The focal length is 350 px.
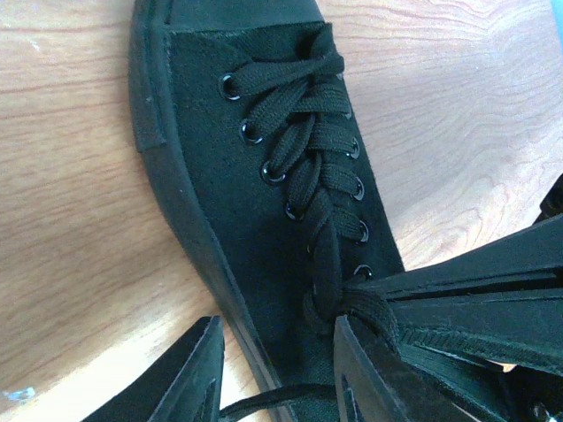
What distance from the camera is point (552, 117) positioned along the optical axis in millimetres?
425

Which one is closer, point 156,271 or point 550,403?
point 550,403

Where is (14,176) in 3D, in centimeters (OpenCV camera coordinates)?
(-8.6, -1.1, 11.0)

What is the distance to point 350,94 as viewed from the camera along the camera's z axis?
209mm

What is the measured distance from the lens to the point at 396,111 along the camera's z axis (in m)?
0.235

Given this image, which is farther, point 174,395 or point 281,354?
point 281,354

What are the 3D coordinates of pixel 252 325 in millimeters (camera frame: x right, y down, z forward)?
(-10, 40, 122)

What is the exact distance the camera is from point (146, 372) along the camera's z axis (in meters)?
0.062

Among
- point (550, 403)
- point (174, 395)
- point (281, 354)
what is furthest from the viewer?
point (281, 354)

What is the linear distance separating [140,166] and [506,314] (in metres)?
0.128

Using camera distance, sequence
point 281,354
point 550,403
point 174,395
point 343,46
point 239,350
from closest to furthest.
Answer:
1. point 174,395
2. point 550,403
3. point 281,354
4. point 239,350
5. point 343,46

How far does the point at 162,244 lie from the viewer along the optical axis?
0.135m

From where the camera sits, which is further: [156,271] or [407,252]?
[407,252]

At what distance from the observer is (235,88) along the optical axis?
0.116 metres

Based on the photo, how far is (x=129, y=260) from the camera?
5.01 inches

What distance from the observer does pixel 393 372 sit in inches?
2.43

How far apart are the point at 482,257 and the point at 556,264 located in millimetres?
17

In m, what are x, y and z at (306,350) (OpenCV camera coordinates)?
(0.009, 0.051, 0.126)

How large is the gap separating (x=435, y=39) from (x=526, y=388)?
0.263 meters

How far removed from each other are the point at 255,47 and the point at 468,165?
235 mm

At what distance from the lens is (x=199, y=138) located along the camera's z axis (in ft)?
0.382

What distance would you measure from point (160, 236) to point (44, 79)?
0.068 m

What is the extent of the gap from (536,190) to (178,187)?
1.307 ft
